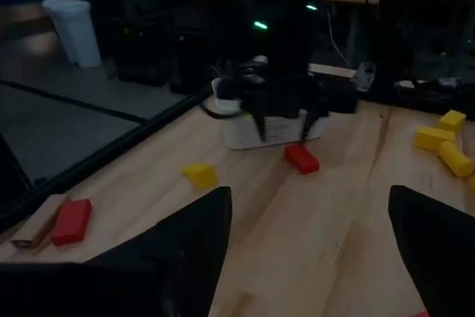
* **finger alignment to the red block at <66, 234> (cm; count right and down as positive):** -26.5, 16.0
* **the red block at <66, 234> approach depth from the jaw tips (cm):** 20.2
